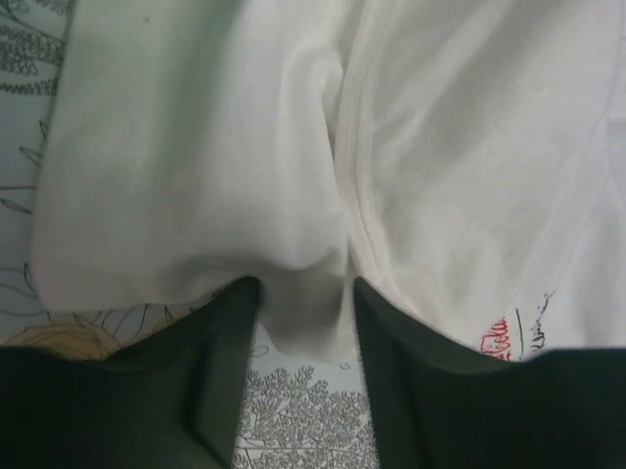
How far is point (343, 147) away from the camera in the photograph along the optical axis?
5.41 inches

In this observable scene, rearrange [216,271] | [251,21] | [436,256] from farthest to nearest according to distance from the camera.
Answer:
[436,256]
[216,271]
[251,21]

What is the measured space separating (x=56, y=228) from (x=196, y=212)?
0.135ft

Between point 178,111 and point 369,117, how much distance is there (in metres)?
0.066

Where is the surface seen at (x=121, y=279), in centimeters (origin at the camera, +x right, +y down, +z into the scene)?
(-5.9, 1.3, 12.2)

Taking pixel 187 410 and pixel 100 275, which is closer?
pixel 187 410

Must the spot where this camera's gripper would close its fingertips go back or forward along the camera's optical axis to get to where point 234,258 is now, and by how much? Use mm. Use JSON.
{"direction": "back", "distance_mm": 21}

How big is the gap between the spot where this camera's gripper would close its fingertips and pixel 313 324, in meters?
0.018

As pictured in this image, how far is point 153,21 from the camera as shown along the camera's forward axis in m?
0.109

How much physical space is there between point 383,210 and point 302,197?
0.035 metres

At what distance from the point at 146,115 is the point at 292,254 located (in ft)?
0.208

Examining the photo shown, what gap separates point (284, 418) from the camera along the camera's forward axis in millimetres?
180

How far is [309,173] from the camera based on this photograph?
12.9cm

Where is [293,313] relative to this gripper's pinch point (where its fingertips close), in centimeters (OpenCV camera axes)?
(-0.3, 1.1, 0.1)

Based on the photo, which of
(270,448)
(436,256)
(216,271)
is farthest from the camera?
(270,448)

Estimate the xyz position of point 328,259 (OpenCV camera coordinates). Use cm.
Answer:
(0.8, 0.8, 14.0)

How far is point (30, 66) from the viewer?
10.5cm

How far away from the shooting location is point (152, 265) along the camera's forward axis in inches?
4.81

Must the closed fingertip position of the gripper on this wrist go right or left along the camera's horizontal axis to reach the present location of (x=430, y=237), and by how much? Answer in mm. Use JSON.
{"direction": "right", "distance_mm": 51}

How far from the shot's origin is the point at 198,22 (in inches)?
4.35

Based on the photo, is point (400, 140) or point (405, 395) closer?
point (405, 395)

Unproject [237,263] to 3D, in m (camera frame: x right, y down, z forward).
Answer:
(-0.023, 0.009, 0.131)

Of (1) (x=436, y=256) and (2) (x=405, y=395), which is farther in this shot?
(1) (x=436, y=256)

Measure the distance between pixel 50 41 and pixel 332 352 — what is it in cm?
14.8

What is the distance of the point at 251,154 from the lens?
0.118 metres

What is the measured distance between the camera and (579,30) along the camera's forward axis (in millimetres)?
147

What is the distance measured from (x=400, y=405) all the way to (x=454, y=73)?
4.73 inches
